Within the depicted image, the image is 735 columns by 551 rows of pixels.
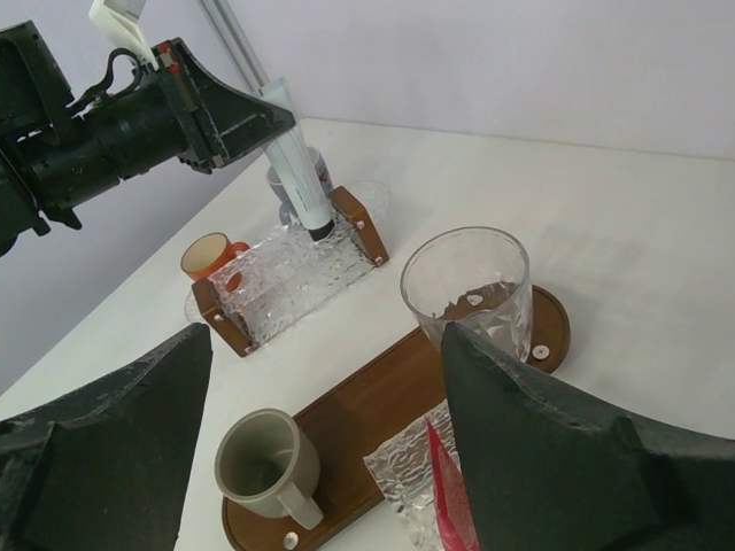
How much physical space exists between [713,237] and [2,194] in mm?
531

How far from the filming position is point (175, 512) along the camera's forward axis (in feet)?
0.363

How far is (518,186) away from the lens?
54.2 cm

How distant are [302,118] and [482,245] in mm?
604

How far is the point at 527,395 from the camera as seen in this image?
0.303 ft

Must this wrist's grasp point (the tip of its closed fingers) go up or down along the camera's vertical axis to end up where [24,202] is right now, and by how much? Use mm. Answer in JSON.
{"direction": "up", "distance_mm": 67}

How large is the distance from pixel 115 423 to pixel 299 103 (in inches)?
32.67

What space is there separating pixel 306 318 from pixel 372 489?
0.709ft

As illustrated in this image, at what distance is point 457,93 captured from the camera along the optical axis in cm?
60.6

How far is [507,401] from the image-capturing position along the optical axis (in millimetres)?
98

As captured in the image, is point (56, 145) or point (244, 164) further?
point (244, 164)

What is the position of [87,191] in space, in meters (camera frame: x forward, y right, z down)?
(0.349, -0.206, -0.062)

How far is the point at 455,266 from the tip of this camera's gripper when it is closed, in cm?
23.5

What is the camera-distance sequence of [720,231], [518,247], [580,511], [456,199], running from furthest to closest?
[456,199] → [720,231] → [518,247] → [580,511]

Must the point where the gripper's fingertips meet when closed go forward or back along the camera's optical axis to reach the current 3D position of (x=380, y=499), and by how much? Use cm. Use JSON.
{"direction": "forward", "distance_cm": 19.9}

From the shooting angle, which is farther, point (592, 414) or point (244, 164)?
point (244, 164)

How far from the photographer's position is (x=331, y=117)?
2.656 feet

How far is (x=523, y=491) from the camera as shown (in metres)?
0.090

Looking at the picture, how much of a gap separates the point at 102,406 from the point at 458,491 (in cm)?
17.4

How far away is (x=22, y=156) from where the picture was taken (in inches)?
12.59

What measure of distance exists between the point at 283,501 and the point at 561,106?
0.465 metres

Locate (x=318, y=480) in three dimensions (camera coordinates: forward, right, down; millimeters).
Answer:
(364, -37, 152)

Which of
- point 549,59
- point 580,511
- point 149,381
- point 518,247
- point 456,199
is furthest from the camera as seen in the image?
point 456,199

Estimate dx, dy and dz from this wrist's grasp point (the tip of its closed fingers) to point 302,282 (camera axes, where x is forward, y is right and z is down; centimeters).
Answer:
(37.4, -5.7, -0.9)

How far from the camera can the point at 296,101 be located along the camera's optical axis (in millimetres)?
840

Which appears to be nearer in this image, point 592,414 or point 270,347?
point 592,414

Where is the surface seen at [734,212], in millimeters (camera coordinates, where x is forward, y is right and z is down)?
(424, 299, -51)
